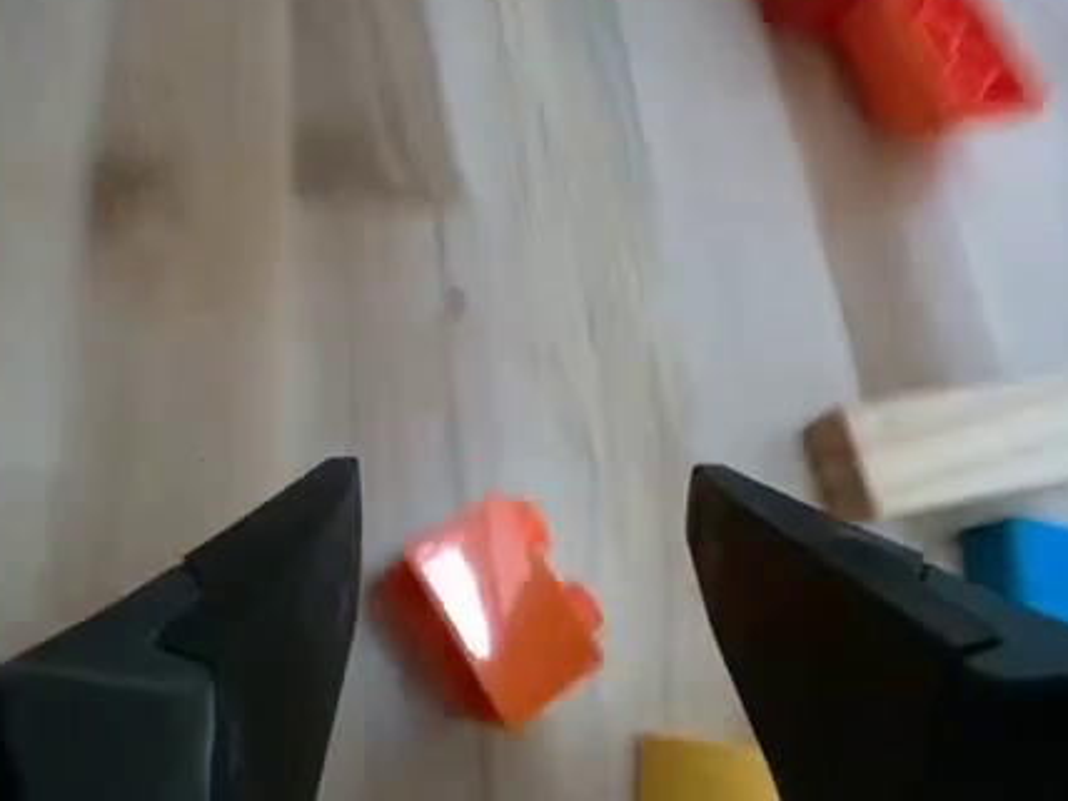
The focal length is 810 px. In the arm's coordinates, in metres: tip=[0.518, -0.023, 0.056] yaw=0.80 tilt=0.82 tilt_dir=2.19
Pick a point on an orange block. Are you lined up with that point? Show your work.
Orange block: at (497, 625)
Spot straight below the gripper: (473, 551)
Error right in the picture ~ 0.004 m
Error up in the picture ~ -0.013 m
Picture right, in the arm's axes = (cos(yaw), sin(yaw)) = (cos(0.80), sin(0.80)) = (0.697, 0.717)
Picture up, in the arm's axes = (-sin(yaw), cos(yaw)) = (-0.717, 0.697)
Move = error right * picture right + error up * picture up = 0.004 * (0.697, 0.717) + (-0.013) * (-0.717, 0.697) = (0.012, -0.006) m
Goal = tip + move = (0.518, -0.023) + (0.012, -0.006) = (0.530, -0.029) m
Distance to move = sqrt(0.012**2 + (-0.006)**2) = 0.013 m
Lined up (within 0.02 m)? 0.013 < 0.02, so yes
